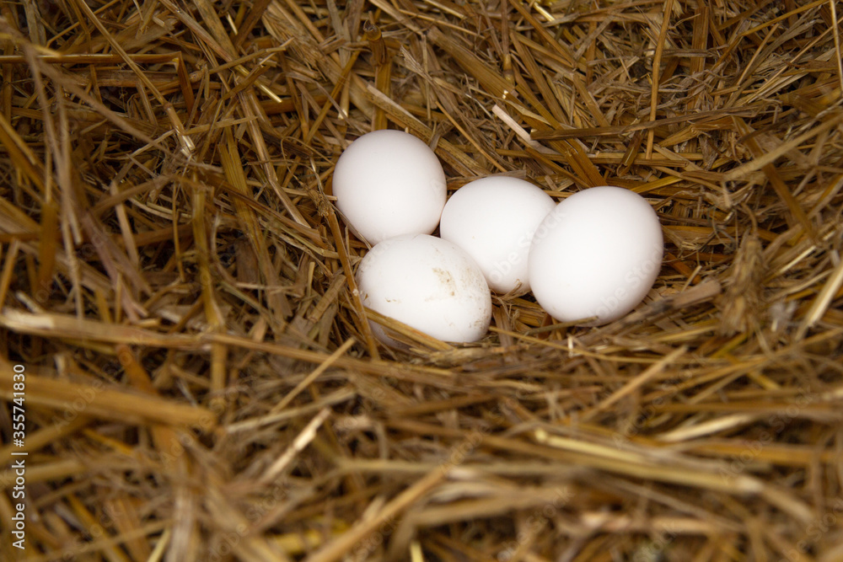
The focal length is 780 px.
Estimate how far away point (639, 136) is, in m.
0.308
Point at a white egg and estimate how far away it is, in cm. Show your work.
Position in the image: (596, 255)
Endpoints: (547, 311), (645, 200)
Size in pixels = sqrt((645 - 547)**2 + (311 - 200)**2) = 148 px
Physical size ~ 5.2 cm
Distance = focal length * physical size / size in pixels = 780 * 5.2 / 148 = 27.4 cm
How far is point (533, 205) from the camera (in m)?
0.298
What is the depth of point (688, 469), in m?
0.202
